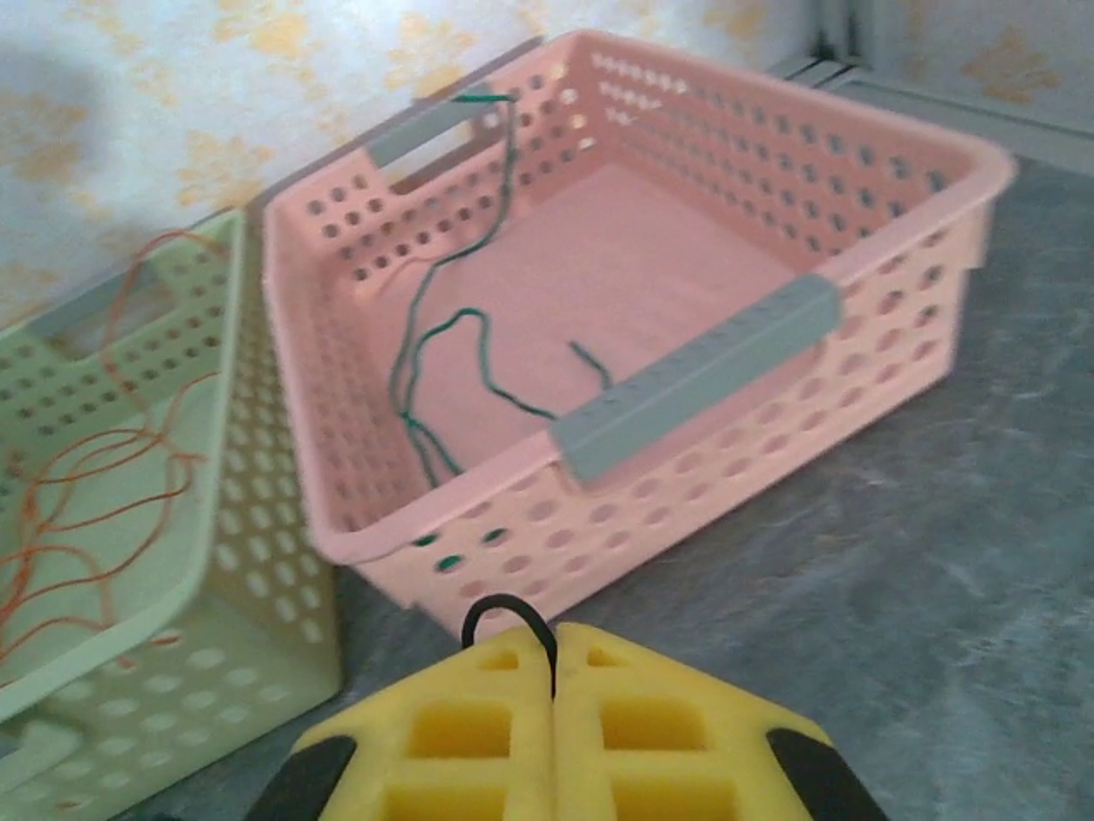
What's the range from the camera to the pink basket at x=758, y=243?
Answer:
0.312 meters
Measured side to side, is the pink basket at x=758, y=243 larger than 0.4 meters? Answer yes or no.
Answer:
no
